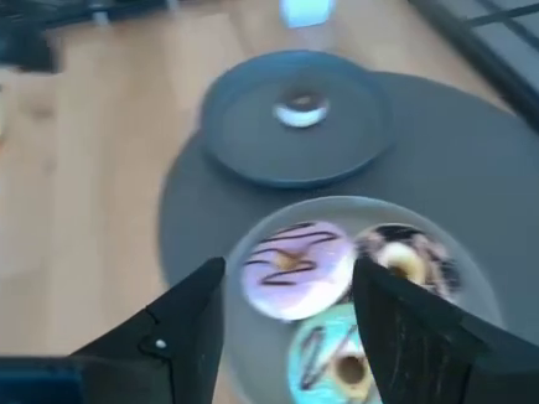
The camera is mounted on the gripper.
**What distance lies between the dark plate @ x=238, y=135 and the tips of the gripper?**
around 32.9 centimeters

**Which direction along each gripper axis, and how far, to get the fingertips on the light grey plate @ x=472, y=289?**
right 14.9 centimeters, down 9.1 centimeters, forward 15.7 centimeters

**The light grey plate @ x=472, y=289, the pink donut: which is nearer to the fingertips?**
the pink donut

